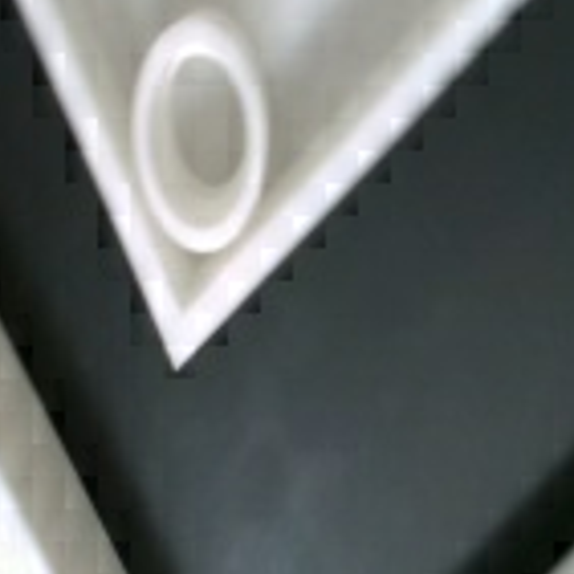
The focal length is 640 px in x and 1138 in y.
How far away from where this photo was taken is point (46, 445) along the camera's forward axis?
0.195 metres

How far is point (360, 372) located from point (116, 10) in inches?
3.68

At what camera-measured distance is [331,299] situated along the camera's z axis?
19.7 cm

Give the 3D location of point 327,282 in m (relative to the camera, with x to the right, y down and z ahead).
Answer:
(0.012, -0.001, 0.197)

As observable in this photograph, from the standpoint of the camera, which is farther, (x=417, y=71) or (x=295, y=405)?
(x=295, y=405)

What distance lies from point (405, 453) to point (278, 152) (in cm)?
6.8

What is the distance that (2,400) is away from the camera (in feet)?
0.611

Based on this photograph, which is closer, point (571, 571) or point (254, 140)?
point (254, 140)

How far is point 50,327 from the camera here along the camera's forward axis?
199 mm

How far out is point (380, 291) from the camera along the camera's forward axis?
0.197 meters

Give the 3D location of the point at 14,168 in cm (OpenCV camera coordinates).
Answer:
(-8.0, -1.9, 19.1)

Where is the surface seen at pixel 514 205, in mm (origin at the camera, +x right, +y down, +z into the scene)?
(69, -14, 193)

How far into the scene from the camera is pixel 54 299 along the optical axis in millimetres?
197

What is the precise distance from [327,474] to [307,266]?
4.0 cm

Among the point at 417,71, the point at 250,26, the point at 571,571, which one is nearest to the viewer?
the point at 417,71

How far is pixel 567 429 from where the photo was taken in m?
0.204

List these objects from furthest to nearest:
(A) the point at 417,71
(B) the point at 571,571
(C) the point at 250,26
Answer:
(B) the point at 571,571, (C) the point at 250,26, (A) the point at 417,71

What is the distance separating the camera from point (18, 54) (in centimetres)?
18.7

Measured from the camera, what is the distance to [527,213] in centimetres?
19.4

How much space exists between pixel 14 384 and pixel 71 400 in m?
0.017

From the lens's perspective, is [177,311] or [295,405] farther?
[295,405]

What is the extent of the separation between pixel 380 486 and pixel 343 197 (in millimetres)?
55

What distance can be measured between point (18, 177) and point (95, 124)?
1.83 inches
